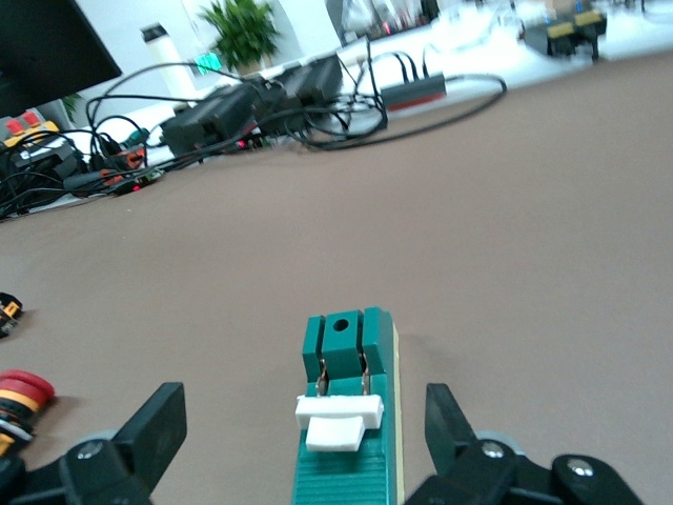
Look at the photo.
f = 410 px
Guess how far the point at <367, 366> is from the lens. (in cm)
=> 20.5 cm
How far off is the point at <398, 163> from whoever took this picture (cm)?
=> 45.5 cm
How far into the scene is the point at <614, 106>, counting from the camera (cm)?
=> 41.1 cm
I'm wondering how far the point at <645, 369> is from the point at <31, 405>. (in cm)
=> 38.7 cm
